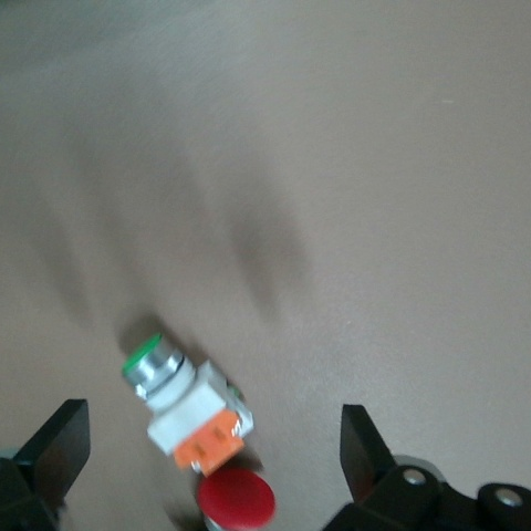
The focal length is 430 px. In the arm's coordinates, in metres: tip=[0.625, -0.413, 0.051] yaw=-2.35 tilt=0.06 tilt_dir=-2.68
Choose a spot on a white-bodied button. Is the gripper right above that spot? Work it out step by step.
White-bodied button: pixel (186, 402)
Going straight down, the gripper lands at: (216, 404)
Error right in the image ≈ -0.013 m
Error up in the image ≈ 0.001 m
Image right, in the arm's axes = (cos(yaw), sin(yaw)) = (cos(-2.35), sin(-2.35)) = (-0.703, -0.711)
Image up, in the arm's axes = (-sin(yaw), cos(yaw)) = (0.711, -0.703)
Move = error right × image right + error up × image up = -0.013 × (-0.703, -0.711) + 0.001 × (0.711, -0.703) = (0.010, 0.009) m
Target = tip + move = (0.625, -0.413) + (0.010, 0.009) = (0.635, -0.404) m
Length of the move = √(0.010² + 0.009²) = 0.013 m
Lined up (within 0.02 m)? 0.013 < 0.02, so yes
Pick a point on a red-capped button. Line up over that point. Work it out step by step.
Red-capped button: pixel (236, 499)
Going straight down, the gripper lands at: (216, 404)
Error right in the image ≈ 0.009 m
Error up in the image ≈ -0.052 m
Image right, in the arm's axes = (cos(yaw), sin(yaw)) = (cos(-2.35), sin(-2.35)) = (-0.703, -0.711)
Image up, in the arm's axes = (-sin(yaw), cos(yaw)) = (0.711, -0.703)
Move = error right × image right + error up × image up = 0.009 × (-0.703, -0.711) + (-0.052) × (0.711, -0.703) = (-0.043, 0.030) m
Target = tip + move = (0.625, -0.413) + (-0.043, 0.030) = (0.582, -0.383) m
Length of the move = √((-0.043)² + 0.030²) = 0.052 m
Lined up to begin with (within 0.02 m)? 0.052 ≥ 0.02, so no
